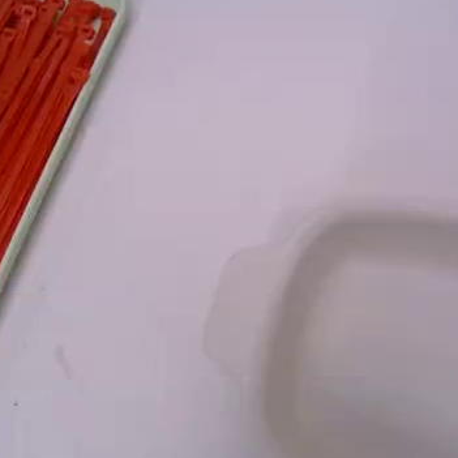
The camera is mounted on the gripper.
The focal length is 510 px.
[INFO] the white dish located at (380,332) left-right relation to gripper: right
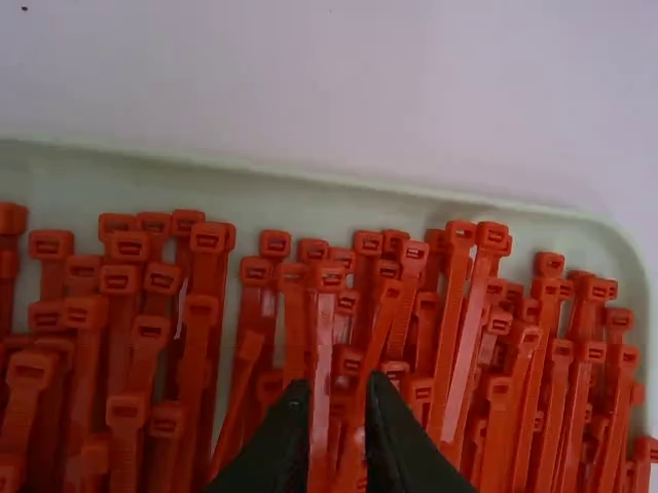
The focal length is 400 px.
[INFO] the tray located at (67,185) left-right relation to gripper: left
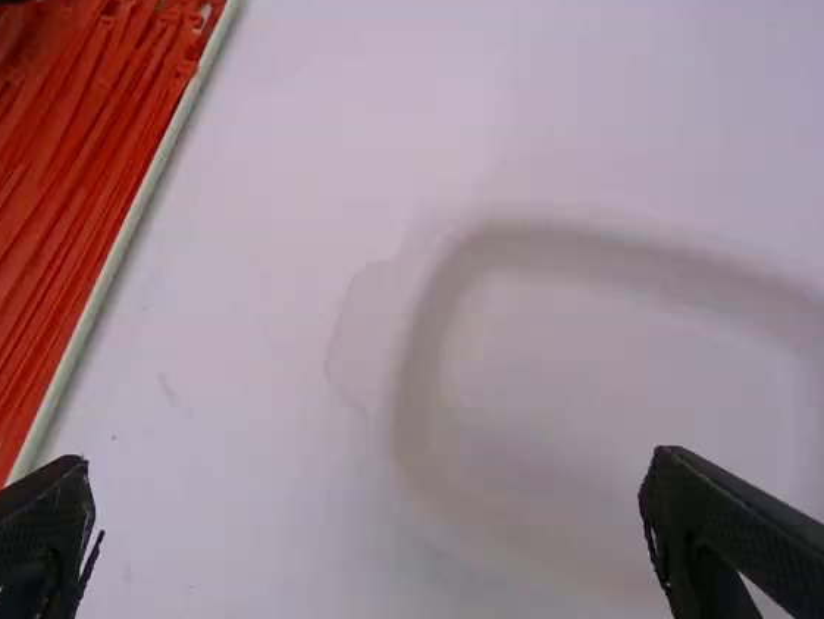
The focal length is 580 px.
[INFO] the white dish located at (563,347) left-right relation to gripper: right
